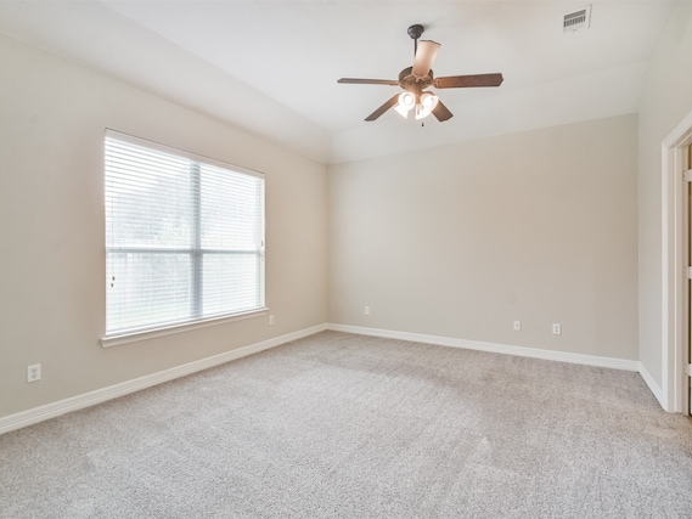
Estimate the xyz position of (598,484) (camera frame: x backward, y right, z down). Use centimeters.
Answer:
(-168, 134, 119)

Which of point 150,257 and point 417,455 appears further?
point 150,257

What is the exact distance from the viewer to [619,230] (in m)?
3.39

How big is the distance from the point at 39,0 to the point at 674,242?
4764 millimetres

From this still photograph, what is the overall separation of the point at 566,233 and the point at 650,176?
0.93 m

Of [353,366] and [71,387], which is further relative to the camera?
[353,366]

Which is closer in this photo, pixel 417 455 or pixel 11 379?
pixel 417 455

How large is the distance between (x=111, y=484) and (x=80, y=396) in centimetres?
126

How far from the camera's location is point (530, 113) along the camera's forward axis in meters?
3.66

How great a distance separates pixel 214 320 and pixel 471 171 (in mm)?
3615

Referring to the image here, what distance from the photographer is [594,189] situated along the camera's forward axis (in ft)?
11.5

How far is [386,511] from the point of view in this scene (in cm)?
155

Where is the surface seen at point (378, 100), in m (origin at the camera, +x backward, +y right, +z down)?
(-3.74, 0.39, -1.82)

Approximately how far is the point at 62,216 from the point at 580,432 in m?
4.10

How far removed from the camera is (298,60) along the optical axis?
3.04 m

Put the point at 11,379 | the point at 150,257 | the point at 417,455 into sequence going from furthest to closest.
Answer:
the point at 150,257 > the point at 11,379 > the point at 417,455

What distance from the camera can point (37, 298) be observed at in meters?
2.50

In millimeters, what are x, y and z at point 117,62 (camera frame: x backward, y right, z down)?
(-2771, -1860, -1613)

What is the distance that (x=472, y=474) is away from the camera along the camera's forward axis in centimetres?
179

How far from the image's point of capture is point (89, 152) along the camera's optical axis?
275 cm

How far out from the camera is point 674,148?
7.86 feet

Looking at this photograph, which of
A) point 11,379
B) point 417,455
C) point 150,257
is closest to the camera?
point 417,455

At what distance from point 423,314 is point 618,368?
221 cm
